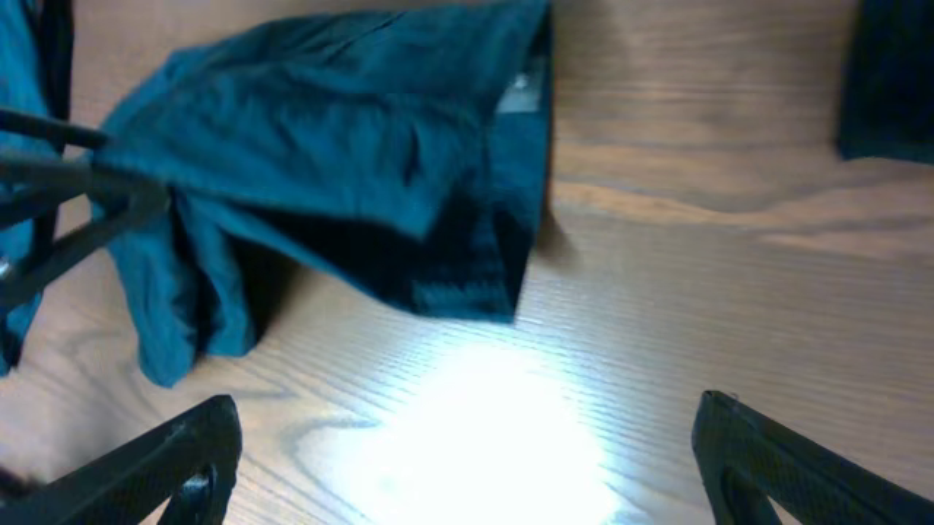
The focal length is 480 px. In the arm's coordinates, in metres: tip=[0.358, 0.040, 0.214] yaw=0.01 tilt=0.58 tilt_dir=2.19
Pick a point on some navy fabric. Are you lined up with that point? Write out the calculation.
Navy fabric: at (886, 111)
Spot straight below the gripper: (588, 326)
Error right in the image ≈ 0.147 m
Error up in the image ≈ 0.115 m
Image right, in the arm's axes = (cos(yaw), sin(yaw)) = (cos(0.01), sin(0.01)) = (1.000, 0.010)
Image up, in the arm's axes = (-sin(yaw), cos(yaw)) = (-0.010, 1.000)
Move = error right × image right + error up × image up = 0.147 × (1.000, 0.010) + 0.115 × (-0.010, 1.000) = (0.146, 0.116) m
Goal = tip + move = (0.358, 0.040) + (0.146, 0.116) = (0.504, 0.156) m
Distance to move = √(0.146² + 0.116²) = 0.186 m
Lined up (within 0.02 m)? 0.186 ≥ 0.02, so no
